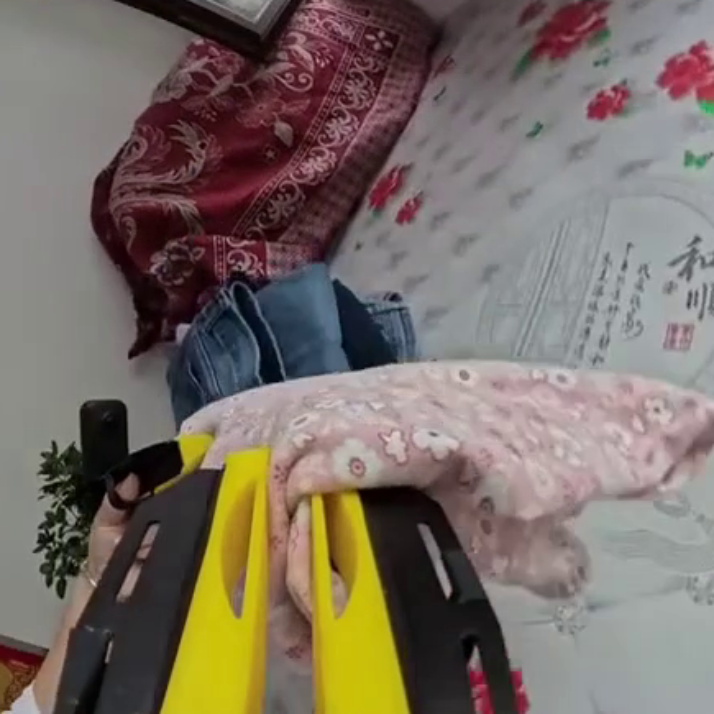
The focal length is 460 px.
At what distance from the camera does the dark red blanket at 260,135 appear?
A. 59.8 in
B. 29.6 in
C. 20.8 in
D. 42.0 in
D
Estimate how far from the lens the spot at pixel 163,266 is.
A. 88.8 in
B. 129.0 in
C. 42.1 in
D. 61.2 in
C
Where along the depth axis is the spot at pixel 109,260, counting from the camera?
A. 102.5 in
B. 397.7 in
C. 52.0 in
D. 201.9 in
C
